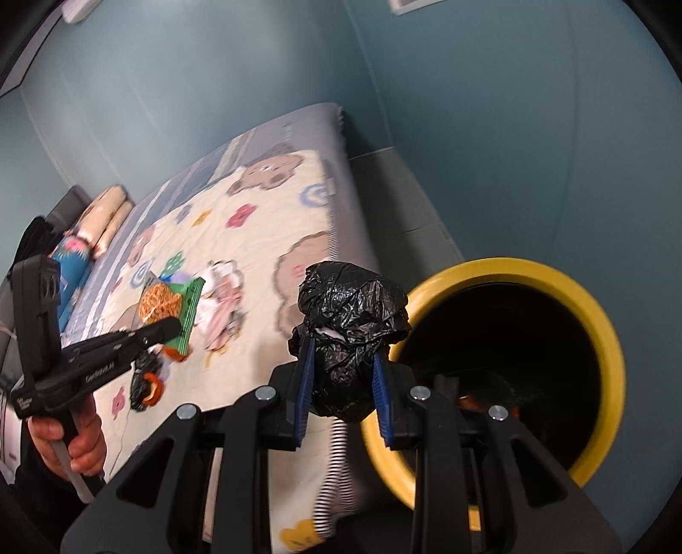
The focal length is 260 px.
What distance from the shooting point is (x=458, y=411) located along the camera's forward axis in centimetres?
7.0

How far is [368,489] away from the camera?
0.656ft

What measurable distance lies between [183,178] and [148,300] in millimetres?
1546

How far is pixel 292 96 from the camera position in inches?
52.27

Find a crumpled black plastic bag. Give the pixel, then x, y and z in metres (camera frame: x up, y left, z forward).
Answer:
(349, 324), at (-0.021, -0.003, 0.113)

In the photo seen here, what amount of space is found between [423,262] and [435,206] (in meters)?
0.296

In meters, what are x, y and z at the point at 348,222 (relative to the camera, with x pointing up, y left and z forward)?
(0.108, -0.010, 0.522)

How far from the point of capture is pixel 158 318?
18.8 centimetres

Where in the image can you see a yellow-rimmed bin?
(597, 307)

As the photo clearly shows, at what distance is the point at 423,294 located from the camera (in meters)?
0.261

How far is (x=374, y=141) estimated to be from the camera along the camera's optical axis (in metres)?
1.612

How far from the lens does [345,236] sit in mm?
470

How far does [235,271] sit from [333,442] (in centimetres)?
33.7

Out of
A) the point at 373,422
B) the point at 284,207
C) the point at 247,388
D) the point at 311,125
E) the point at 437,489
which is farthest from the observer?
the point at 311,125

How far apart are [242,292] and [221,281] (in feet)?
0.228

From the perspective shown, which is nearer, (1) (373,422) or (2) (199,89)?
(1) (373,422)

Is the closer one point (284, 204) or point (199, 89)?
point (284, 204)

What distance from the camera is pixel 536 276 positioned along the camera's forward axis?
231 mm

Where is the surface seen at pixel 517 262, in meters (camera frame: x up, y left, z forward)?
(0.015, -0.194, 0.245)
